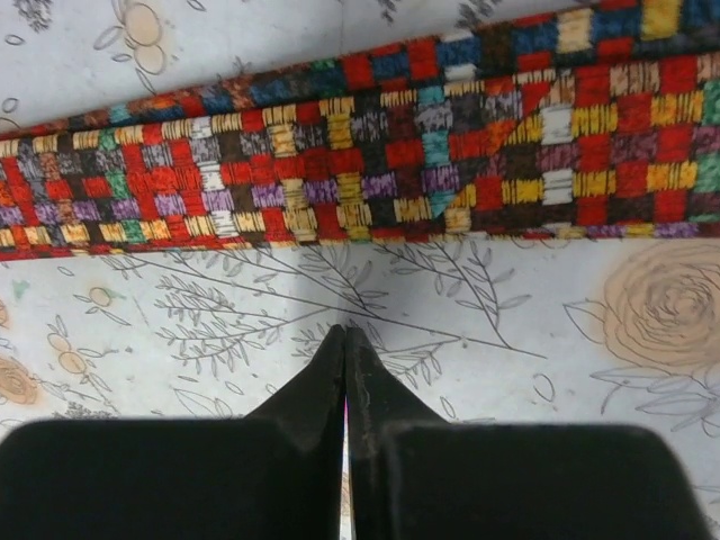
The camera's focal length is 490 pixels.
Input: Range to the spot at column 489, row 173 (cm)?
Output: 11.0cm
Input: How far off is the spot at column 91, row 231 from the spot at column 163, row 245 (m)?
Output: 0.023m
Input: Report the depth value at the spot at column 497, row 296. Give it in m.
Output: 0.134m
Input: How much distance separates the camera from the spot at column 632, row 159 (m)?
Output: 0.102m
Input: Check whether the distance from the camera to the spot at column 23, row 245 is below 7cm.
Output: no
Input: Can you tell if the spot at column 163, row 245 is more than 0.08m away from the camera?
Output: yes
